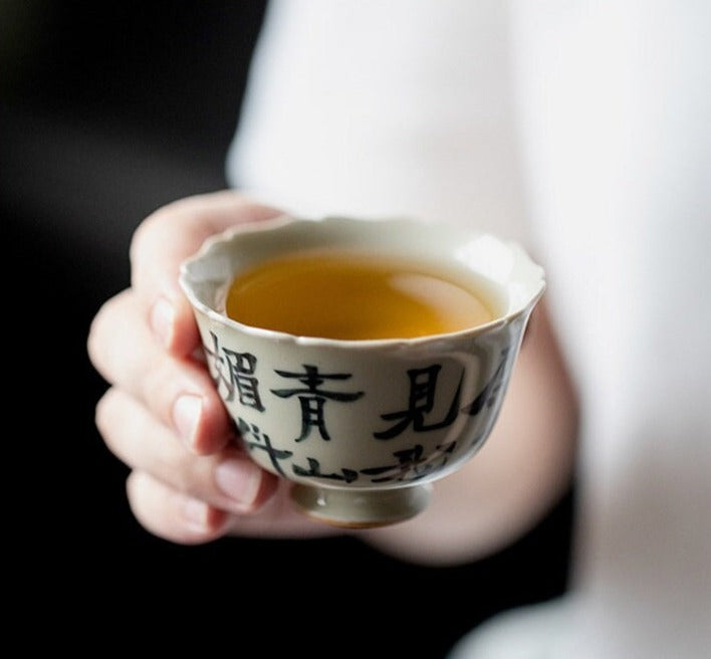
### Is distance camera to the amber tea liquid smaller than 11 centimetres?
no

### Is distance camera to the cup foot smaller than 60 centimetres?
yes

### Is distance camera to the white teacup seen at (364,386) smaller than 50 centimetres?
yes

### Is distance camera to the point at (613,447) smaller than 20 centimetres?
no

